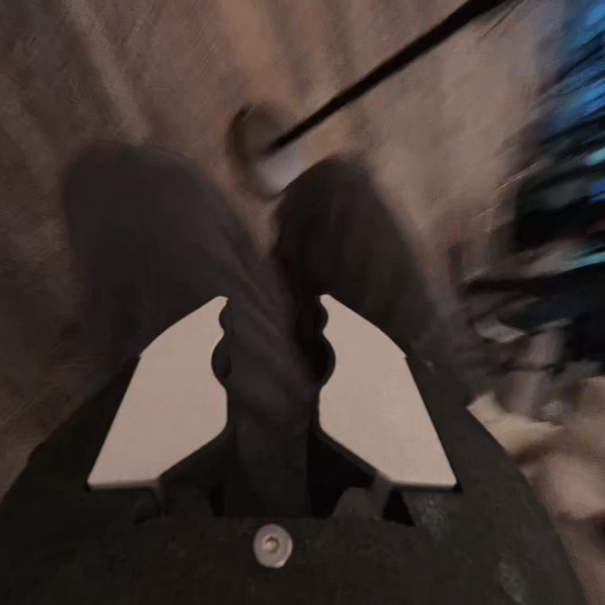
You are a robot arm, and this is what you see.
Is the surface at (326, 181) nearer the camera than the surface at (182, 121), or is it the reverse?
the surface at (326, 181)

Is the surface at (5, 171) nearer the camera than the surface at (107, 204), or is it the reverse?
the surface at (107, 204)

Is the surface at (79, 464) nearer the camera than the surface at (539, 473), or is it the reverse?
the surface at (79, 464)

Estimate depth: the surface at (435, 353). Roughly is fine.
approximately 35 centimeters

